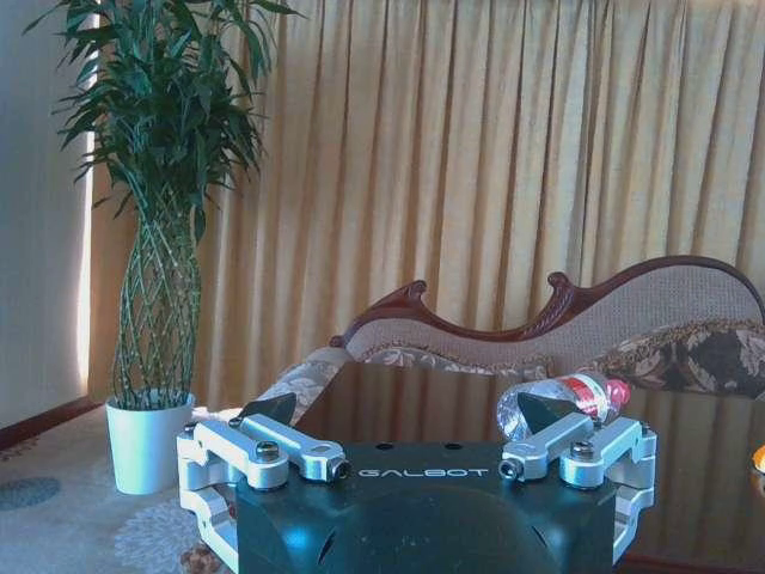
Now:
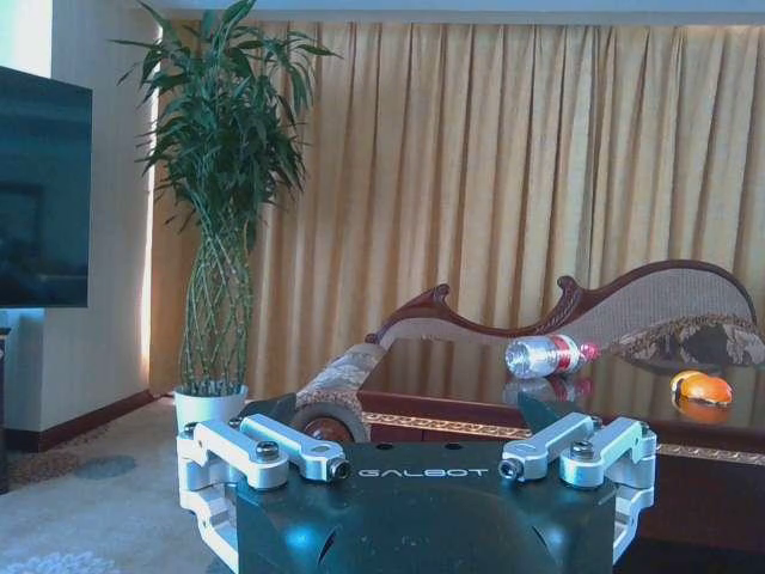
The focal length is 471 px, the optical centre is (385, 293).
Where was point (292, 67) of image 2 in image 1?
[246, 26]
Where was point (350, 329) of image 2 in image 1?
[317, 329]
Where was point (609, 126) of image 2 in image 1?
[604, 105]
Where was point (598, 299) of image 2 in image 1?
[593, 299]
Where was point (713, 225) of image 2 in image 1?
[714, 217]
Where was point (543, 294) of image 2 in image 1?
[530, 293]
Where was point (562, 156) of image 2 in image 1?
[553, 138]
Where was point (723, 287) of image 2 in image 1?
[733, 287]
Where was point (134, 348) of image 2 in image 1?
[68, 349]
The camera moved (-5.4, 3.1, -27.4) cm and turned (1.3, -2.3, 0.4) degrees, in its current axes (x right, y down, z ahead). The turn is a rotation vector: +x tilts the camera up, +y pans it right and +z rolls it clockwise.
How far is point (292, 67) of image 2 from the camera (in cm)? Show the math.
Match in image 1: (246, 26)
Lens distortion: small
Corrected for the turn = (246, 26) rotated by (-1.3, 2.3, -0.4) degrees = (266, 44)
Disparity in x = 266 - 292 = -26 px
Pixels from centre = 266 - 385 = -119 px
Depth = (focal length * move right - pixels from centre * move ahead) / disparity = (471 * (-5.4) - (-119) * (-27.4)) / (-26) = (-2543.4 - 3260.6) / (-26) = -5804 / (-26) = 223.2 cm
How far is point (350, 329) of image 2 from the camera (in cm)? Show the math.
Match in image 1: (317, 329)
Lens distortion: small
Corrected for the turn = (317, 329) rotated by (-1.3, 2.3, -0.4) degrees = (336, 340)
Disparity in x = 336 - 350 = -14 px
Pixels from centre = 336 - 385 = -49 px
Depth = (focal length * move right - pixels from centre * move ahead) / disparity = (471 * (-5.4) - (-49) * (-27.4)) / (-14) = (-2543.4 - 1342.6) / (-14) = -3886 / (-14) = 277.6 cm
